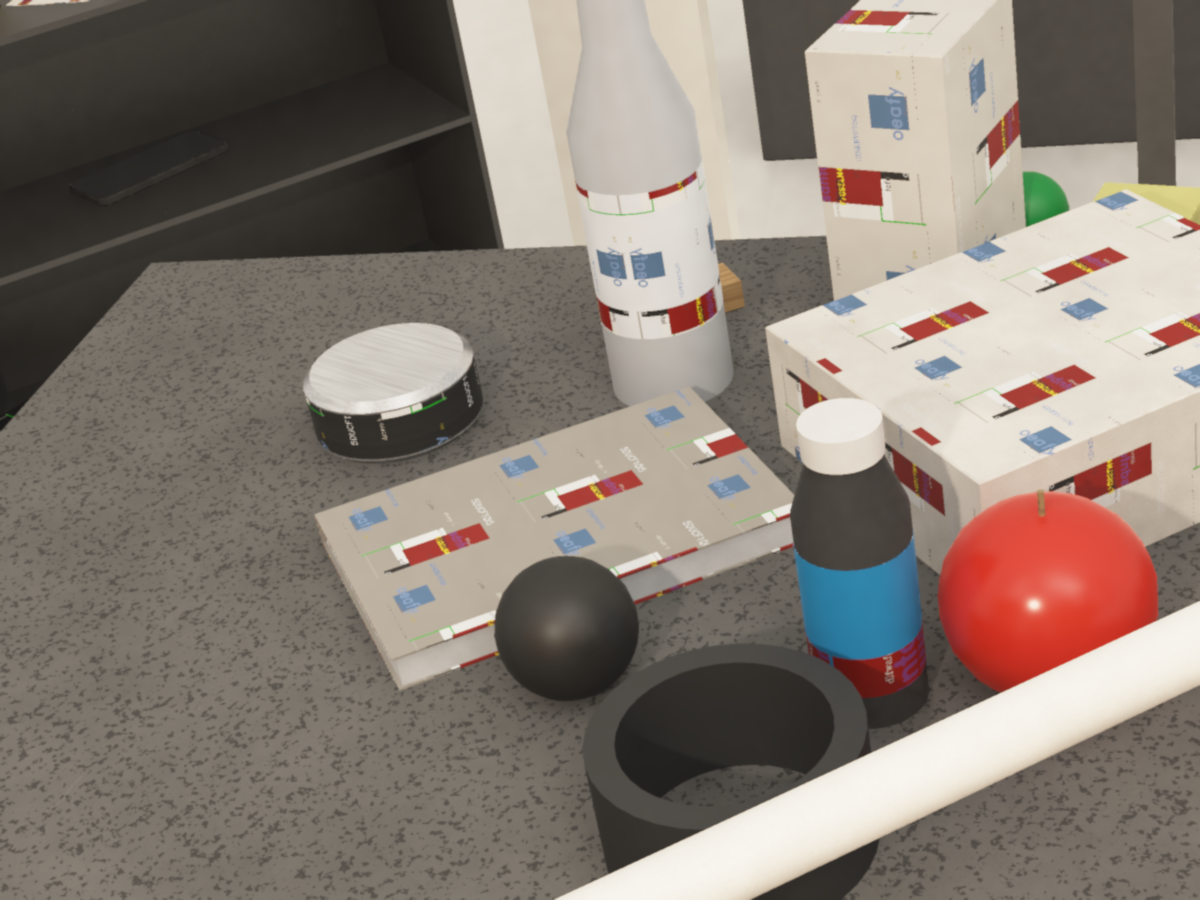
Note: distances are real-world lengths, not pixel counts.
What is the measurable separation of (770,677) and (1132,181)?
1983 millimetres

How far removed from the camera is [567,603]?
0.776 meters

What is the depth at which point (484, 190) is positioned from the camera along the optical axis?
202.8 centimetres

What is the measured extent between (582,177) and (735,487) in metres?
0.164

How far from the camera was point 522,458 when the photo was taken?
0.941 metres

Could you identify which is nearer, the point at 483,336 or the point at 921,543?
the point at 921,543

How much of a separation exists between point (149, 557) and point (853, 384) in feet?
1.112

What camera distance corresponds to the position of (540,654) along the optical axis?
30.55 inches

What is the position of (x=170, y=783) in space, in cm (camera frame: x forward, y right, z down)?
(80.5, -16.9, 13.1)

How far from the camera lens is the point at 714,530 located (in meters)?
0.865

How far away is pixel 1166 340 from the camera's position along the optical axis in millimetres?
844

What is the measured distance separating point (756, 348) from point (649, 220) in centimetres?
11.9

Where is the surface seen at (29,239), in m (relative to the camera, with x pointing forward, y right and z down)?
(1.898, -0.529, -0.195)

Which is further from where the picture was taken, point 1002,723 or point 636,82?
point 636,82

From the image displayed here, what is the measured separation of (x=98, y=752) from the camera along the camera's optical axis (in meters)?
0.830

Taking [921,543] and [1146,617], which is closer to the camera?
[1146,617]

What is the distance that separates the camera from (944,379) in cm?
84.6
